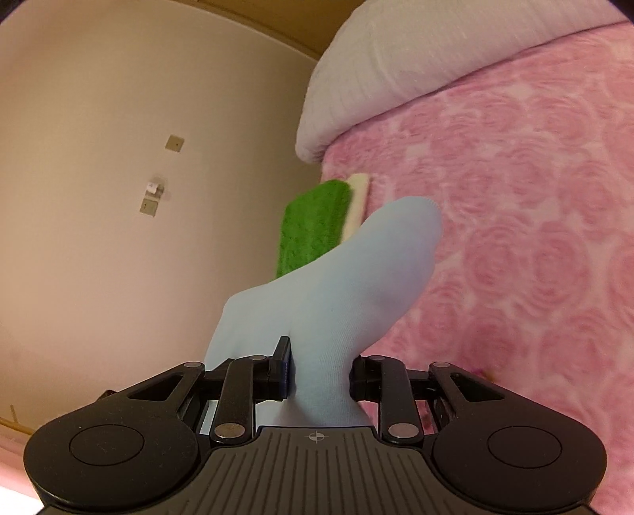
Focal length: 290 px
Query: How long would a straight line from the surface at (172, 324) to the surface at (205, 199) be?
A) 0.7m
B) 0.4m
C) 1.1m
D) 1.8m
Result: A)
Query: Estimate the camera's range to the surface at (564, 316).
A) 0.3m
B) 0.1m
C) 0.5m
D) 0.2m
Result: A)
Query: quick check: the surface at (130, 138) or the surface at (289, 104) closer to cam?
A) the surface at (130, 138)
B) the surface at (289, 104)
Result: A)
Query: Next, the distance between the surface at (130, 138) and the surface at (311, 408).
A) 1.7m
B) 3.4m
C) 0.4m
D) 0.8m
Result: A)
